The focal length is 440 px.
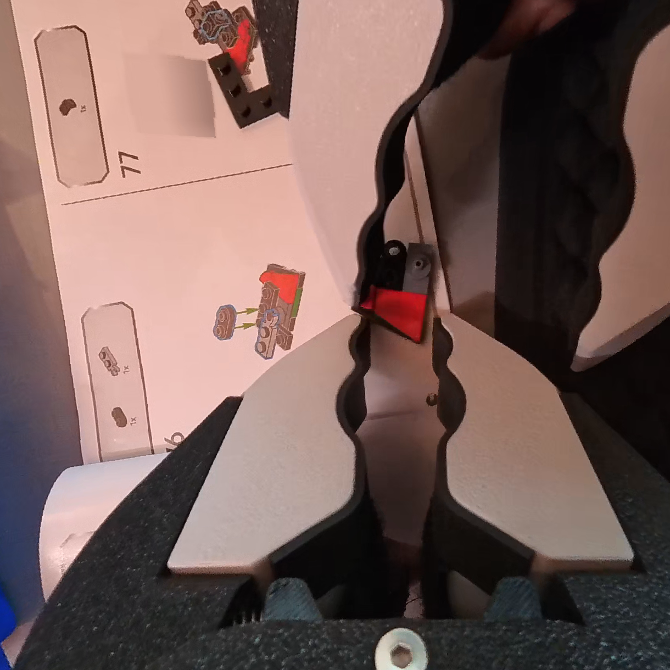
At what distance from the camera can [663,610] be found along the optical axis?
1.96 inches

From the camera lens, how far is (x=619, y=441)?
2.93 inches

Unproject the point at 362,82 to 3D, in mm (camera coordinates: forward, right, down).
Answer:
(86, 6, -48)

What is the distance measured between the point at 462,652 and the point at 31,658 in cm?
5.2

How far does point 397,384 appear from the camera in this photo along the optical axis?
5.70 inches

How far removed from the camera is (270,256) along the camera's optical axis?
0.155 m

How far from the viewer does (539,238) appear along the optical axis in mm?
127

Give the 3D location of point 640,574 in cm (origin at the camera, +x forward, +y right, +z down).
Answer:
(5.4, 4.2, 3.3)

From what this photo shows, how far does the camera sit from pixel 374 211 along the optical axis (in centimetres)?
10.2

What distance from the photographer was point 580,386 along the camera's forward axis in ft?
0.401

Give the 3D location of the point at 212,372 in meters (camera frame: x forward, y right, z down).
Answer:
(0.155, -0.039, 0.013)

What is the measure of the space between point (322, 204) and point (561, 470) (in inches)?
3.06

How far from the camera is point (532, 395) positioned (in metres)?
0.088

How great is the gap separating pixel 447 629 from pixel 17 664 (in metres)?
0.053

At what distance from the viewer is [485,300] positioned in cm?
14.4
